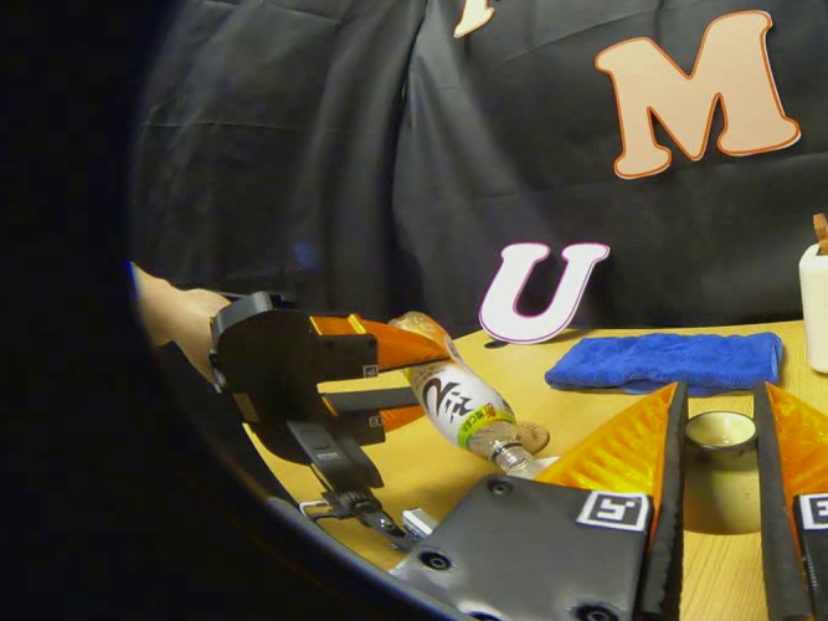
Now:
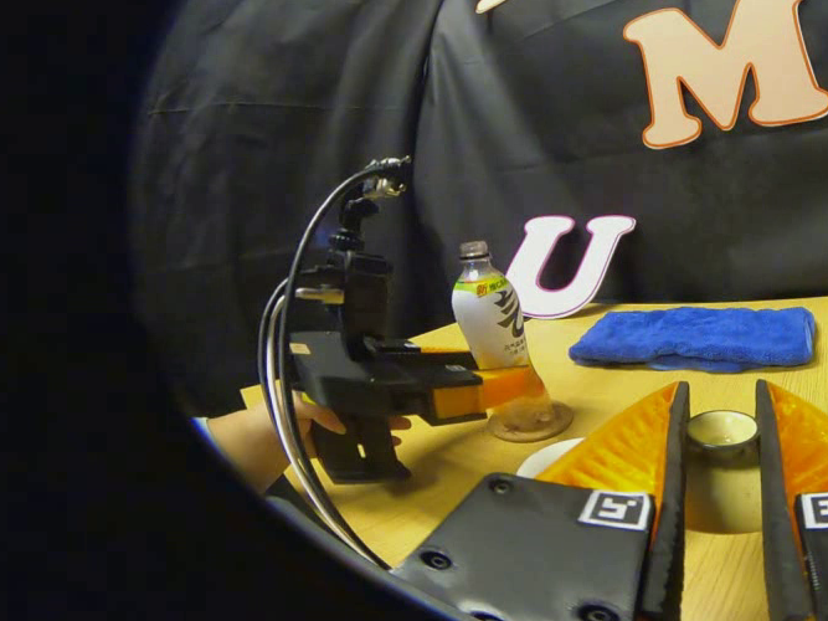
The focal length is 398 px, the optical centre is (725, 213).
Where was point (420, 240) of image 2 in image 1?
[399, 265]
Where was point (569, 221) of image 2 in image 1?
[544, 249]
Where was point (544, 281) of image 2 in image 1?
[520, 307]
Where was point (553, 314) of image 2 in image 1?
[529, 340]
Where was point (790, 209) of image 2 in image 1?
[758, 236]
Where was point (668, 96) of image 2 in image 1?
[639, 126]
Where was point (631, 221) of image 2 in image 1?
[604, 249]
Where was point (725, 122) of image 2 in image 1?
[694, 152]
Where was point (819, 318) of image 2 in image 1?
[788, 342]
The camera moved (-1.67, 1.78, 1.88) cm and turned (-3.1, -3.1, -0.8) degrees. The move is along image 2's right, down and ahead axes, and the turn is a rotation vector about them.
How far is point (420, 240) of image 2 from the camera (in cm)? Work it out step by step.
Match in image 1: (399, 265)
Lens distortion: too large to triangulate
Depth by eye ≈ 98.2 cm
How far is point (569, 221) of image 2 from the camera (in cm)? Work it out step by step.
Match in image 1: (544, 249)
Lens distortion: too large to triangulate
Depth by eye ≈ 88.8 cm
